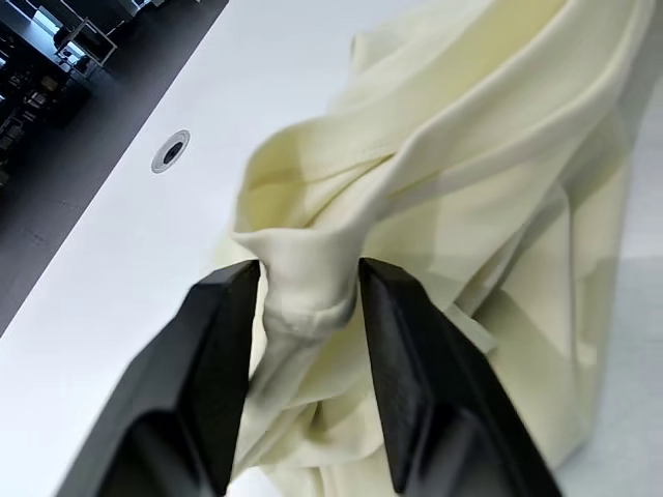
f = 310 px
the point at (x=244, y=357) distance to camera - 7.9 centimeters
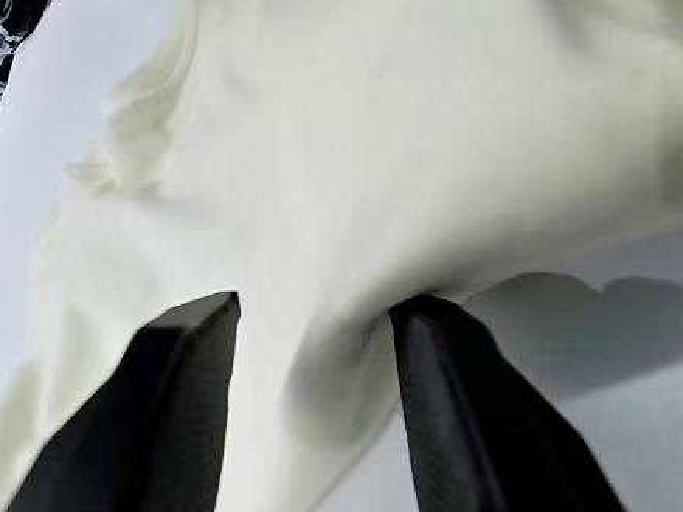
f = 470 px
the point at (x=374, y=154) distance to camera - 12.7 centimeters
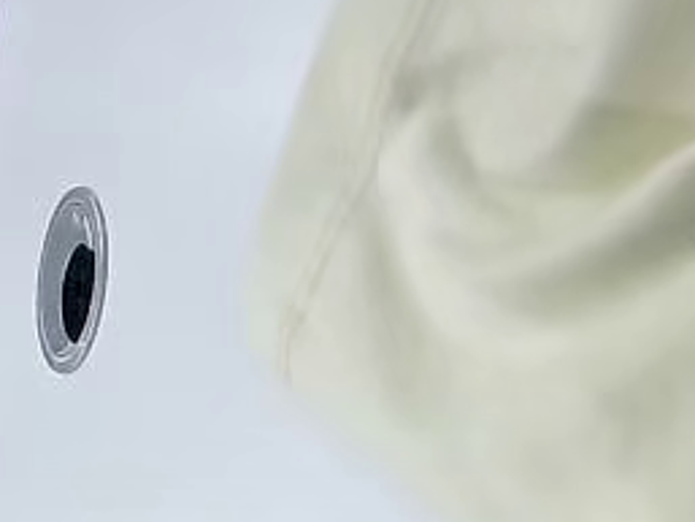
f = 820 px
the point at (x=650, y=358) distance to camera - 10.4 centimeters
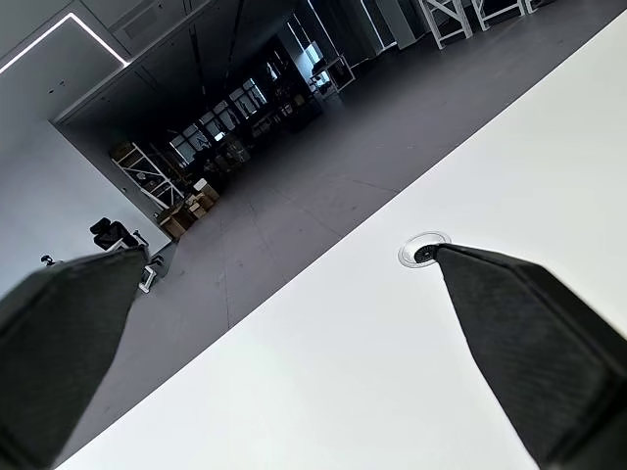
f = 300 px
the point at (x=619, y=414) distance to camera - 4.3 centimeters
